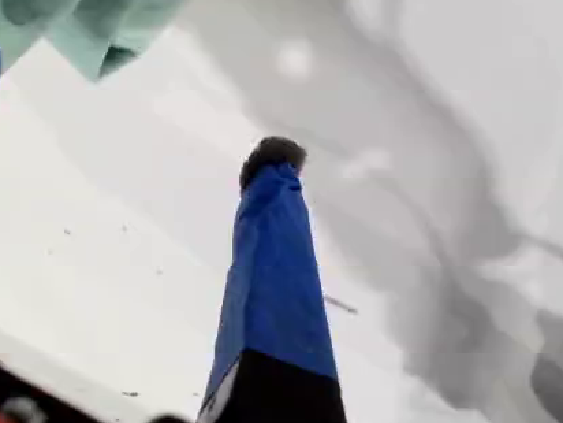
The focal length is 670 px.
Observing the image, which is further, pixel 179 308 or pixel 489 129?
pixel 179 308

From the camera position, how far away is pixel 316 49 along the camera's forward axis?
0.239 m

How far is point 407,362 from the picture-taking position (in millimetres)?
292

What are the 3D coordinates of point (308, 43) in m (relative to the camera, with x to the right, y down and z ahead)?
(0.009, -0.059, 0.239)

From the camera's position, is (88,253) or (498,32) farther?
(88,253)

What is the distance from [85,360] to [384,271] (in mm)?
183

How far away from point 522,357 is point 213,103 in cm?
15.9

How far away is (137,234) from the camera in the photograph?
12.06 inches

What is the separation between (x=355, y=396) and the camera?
1.018 ft

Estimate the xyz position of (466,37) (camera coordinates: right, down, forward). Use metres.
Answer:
(0.060, -0.056, 0.222)

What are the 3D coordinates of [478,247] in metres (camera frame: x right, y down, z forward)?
(0.074, 0.013, 0.257)

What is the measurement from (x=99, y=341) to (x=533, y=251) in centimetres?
22.1

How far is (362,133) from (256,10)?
5.9 centimetres

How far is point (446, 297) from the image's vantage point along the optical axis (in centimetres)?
27.1

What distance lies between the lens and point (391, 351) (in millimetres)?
292

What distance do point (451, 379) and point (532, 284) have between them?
58 millimetres

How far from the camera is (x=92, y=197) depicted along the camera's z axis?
30.4 cm

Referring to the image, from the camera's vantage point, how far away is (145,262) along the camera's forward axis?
313 millimetres

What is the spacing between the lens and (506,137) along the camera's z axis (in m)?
0.233

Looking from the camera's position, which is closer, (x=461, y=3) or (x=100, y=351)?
(x=461, y=3)

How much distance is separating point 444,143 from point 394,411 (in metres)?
0.133
